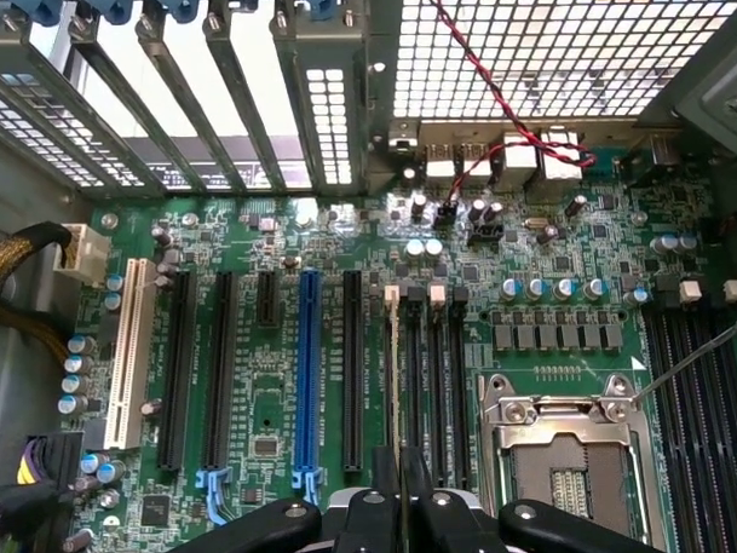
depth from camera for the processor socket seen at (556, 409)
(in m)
~0.218 meters
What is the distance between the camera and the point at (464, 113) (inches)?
~8.5 inches
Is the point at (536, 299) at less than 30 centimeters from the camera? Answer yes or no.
Yes
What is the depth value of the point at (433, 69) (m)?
~0.189 meters
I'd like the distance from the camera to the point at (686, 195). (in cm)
~25.0 centimeters
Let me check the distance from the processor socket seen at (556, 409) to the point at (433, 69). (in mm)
~158 millimeters
